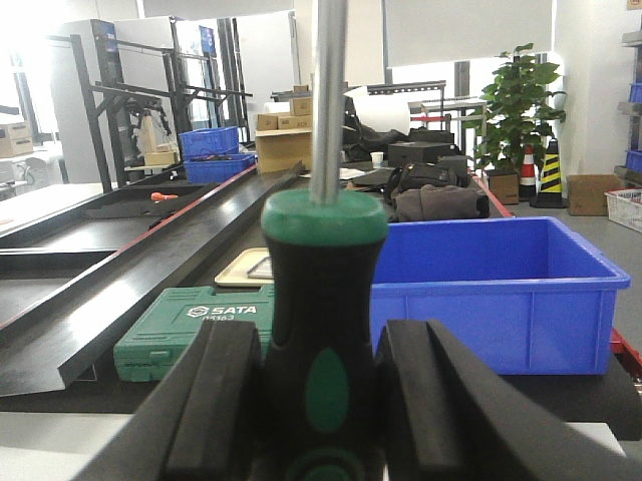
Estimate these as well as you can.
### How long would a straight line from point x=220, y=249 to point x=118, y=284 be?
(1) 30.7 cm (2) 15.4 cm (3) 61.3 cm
(1)

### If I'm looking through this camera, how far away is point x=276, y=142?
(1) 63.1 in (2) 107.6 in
(2)

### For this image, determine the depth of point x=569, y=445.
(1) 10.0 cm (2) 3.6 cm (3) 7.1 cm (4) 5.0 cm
(3)

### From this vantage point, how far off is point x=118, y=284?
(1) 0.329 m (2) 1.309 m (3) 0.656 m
(2)

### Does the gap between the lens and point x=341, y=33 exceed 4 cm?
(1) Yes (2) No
(1)

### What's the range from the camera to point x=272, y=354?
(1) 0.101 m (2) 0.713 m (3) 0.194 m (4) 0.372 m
(1)

